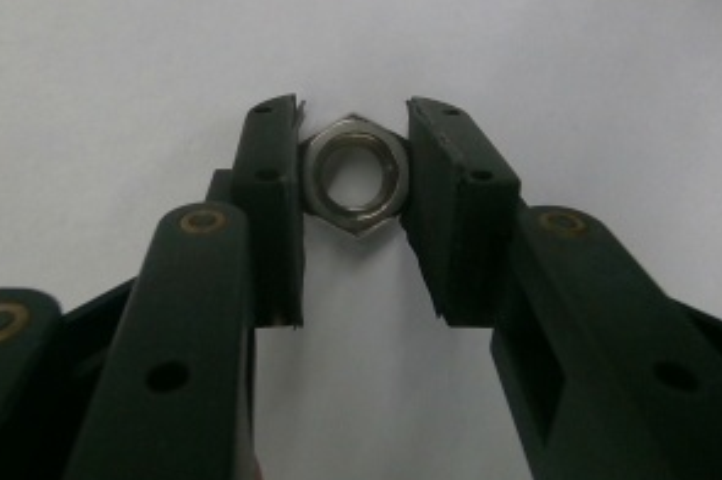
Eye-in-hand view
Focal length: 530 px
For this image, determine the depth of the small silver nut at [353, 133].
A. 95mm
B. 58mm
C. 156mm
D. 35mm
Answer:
A
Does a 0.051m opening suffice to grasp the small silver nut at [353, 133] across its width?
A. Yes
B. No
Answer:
A
